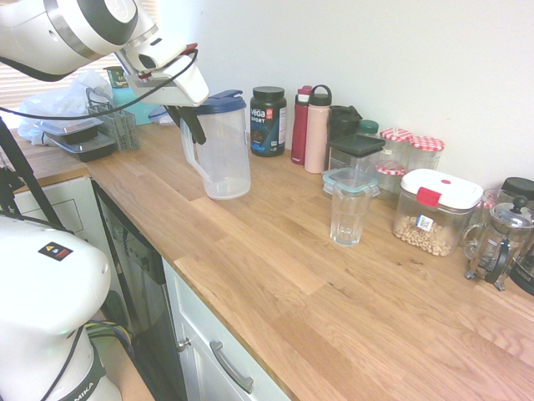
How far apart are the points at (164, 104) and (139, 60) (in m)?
0.10
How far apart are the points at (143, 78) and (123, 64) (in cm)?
3.6
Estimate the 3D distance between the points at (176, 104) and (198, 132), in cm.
8.4
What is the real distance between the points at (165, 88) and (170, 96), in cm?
1.6
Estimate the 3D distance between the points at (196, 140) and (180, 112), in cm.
6.8
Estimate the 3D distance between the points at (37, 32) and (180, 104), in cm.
21.3
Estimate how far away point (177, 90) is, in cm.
54.5
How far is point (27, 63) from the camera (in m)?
0.46
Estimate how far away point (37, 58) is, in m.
0.45
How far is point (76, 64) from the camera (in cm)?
46.6
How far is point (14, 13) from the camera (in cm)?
43.7
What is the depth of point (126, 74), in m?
0.62
